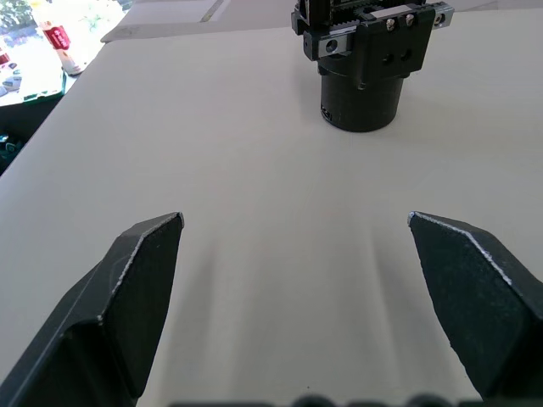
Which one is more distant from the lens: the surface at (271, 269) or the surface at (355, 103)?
The surface at (355, 103).

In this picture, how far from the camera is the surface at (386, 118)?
0.210 m.

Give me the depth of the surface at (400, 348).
0.122 m.

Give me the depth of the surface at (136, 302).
0.067 m.

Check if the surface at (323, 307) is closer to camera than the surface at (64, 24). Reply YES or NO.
YES.

